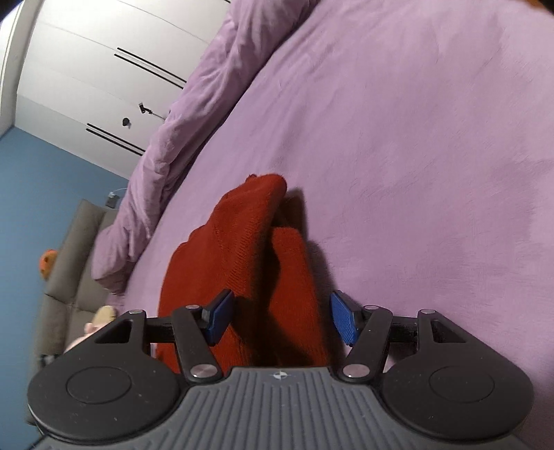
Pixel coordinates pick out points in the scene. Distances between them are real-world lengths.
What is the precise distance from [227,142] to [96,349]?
20.05 inches

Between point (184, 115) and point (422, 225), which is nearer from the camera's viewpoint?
point (422, 225)

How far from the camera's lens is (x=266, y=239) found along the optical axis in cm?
15.5

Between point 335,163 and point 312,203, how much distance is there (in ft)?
0.123

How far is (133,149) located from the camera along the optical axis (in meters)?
2.032

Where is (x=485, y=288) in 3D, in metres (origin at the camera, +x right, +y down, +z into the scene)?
(0.085, 0.022, 0.080)

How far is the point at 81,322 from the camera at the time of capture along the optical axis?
1.206 meters

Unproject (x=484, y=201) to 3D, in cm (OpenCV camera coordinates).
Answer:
(9.6, -1.6, 9.3)

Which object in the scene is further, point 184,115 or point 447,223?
point 184,115

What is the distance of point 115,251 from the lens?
3.400ft

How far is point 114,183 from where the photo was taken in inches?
85.36

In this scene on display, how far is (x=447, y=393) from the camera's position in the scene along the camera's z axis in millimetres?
42

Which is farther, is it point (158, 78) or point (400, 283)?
point (158, 78)

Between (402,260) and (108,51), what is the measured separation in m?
2.334

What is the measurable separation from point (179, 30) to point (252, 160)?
6.029 ft

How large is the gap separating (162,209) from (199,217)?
1.800 feet

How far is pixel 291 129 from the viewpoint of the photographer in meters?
0.279

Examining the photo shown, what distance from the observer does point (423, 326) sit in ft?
0.240

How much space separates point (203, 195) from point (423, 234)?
1.475 feet

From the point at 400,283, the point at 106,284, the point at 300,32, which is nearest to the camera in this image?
the point at 400,283

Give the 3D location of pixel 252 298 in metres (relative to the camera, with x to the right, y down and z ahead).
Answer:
(-0.015, 0.034, 0.135)

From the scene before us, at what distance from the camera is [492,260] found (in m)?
0.082

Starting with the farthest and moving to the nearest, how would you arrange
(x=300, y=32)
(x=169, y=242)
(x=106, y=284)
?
(x=106, y=284) → (x=169, y=242) → (x=300, y=32)
